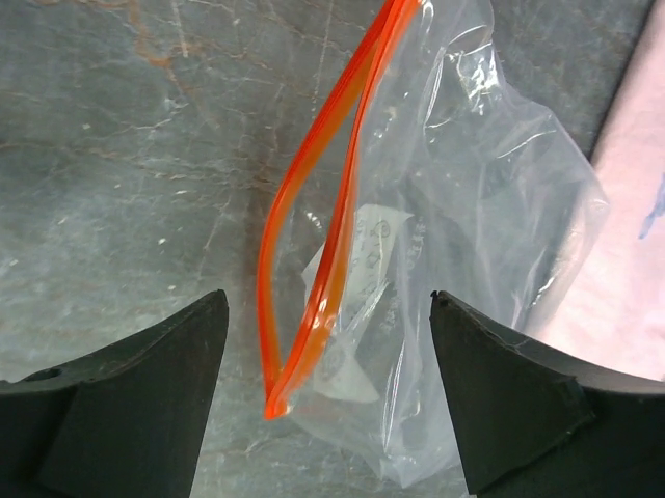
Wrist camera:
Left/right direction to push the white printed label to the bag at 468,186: right.
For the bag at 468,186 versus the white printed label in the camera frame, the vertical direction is up.
